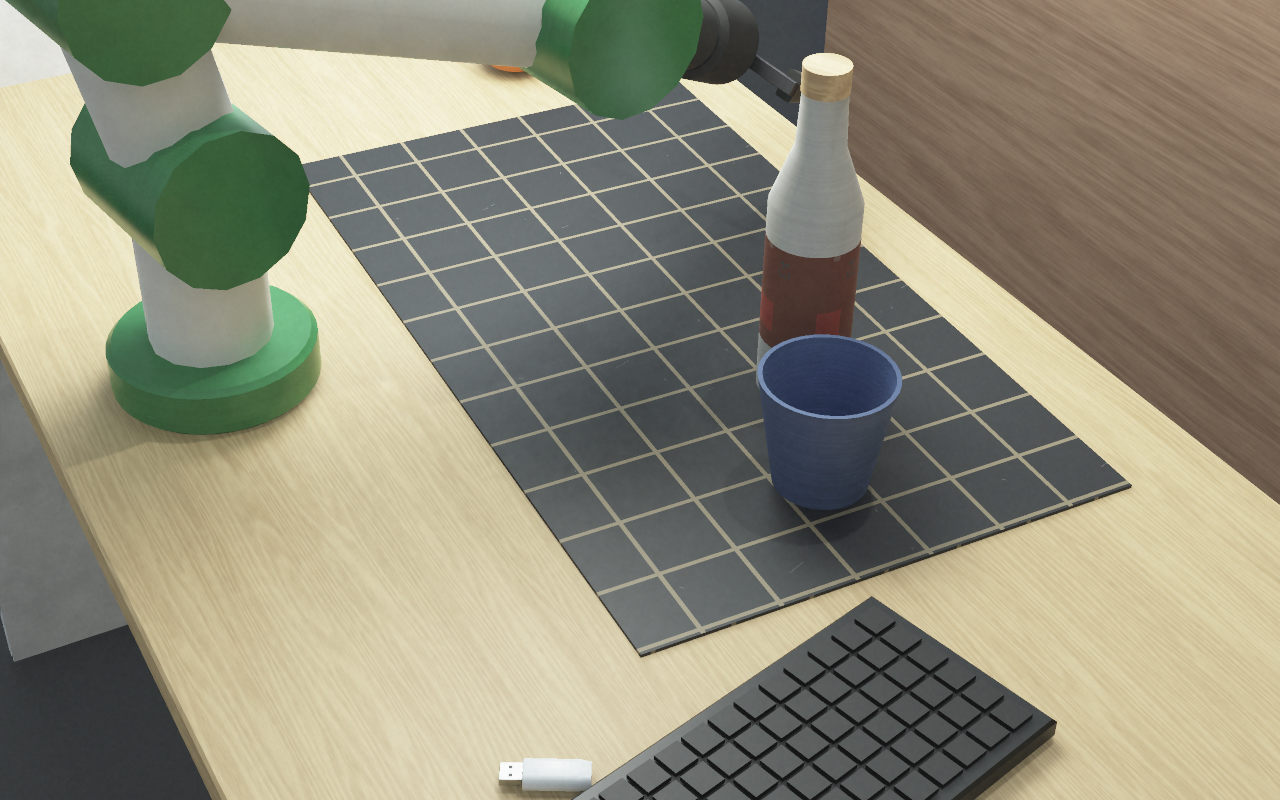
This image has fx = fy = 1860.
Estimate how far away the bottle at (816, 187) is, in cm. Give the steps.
Physical span ≈ 18.0 cm
Opposite edges: (806, 335), (827, 53)
Span in the image = sqrt((827 - 806)^2 + (335 - 53)^2) = 283 px
Distance from the camera = focal length * physical span / span in the image = 1860 * 18.0 / 283 = 118.3 cm
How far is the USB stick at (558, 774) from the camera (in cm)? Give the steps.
Physical span ≈ 4.7 cm
Opposite edges: (499, 774), (591, 774)
Span in the image = 591 - 499 = 92 px
Distance from the camera = focal length * physical span / span in the image = 1860 * 4.7 / 92 = 95.0 cm
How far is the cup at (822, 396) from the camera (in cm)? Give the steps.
Physical span ≈ 10.6 cm
Opposite edges: (788, 500), (843, 336)
Span in the image = sqrt((843 - 788)^2 + (500 - 336)^2) = 173 px
Distance from the camera = focal length * physical span / span in the image = 1860 * 10.6 / 173 = 114.0 cm
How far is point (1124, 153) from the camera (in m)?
1.63
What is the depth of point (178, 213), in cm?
108.5
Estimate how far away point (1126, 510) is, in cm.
113.9
